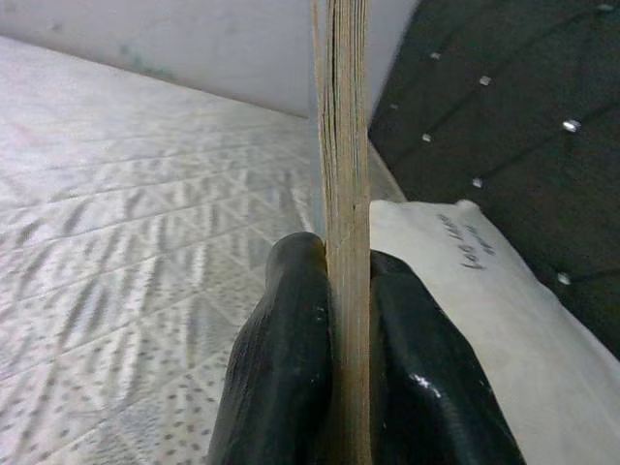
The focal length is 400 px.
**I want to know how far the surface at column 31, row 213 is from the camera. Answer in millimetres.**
About 616 mm from the camera.

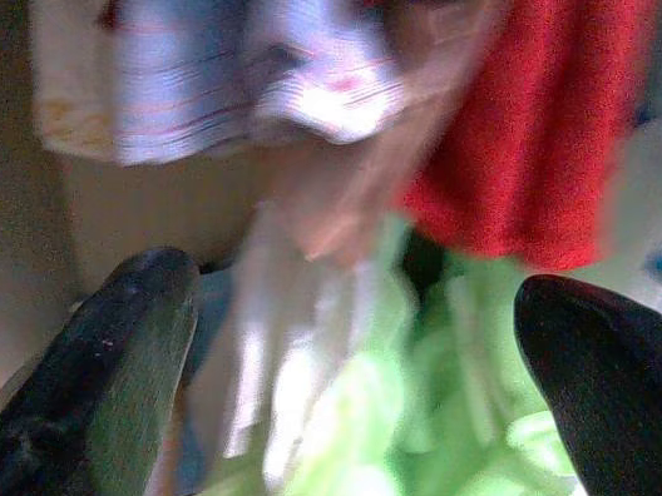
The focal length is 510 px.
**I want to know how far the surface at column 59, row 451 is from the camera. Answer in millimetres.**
About 56 mm from the camera.

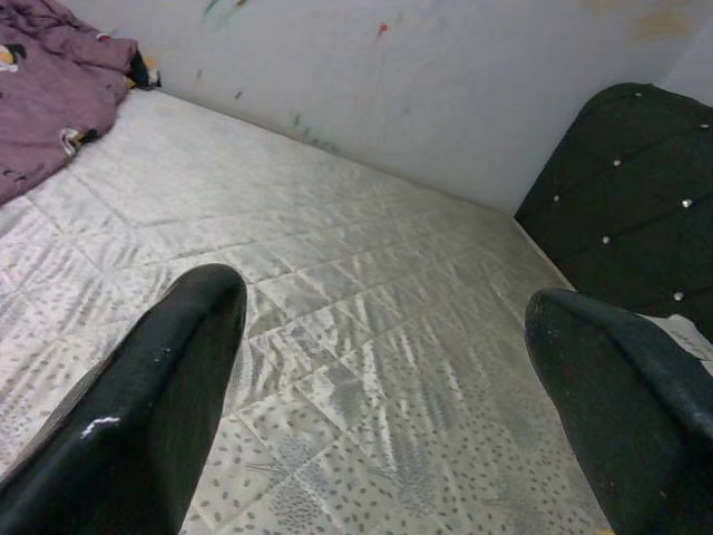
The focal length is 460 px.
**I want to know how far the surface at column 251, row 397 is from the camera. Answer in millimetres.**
About 554 mm from the camera.

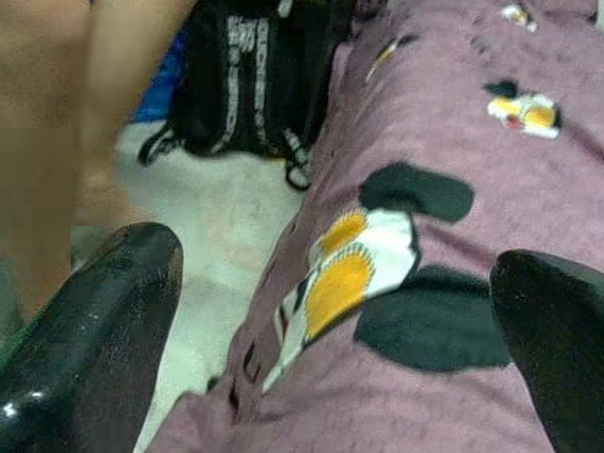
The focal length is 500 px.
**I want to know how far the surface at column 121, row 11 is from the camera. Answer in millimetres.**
About 645 mm from the camera.

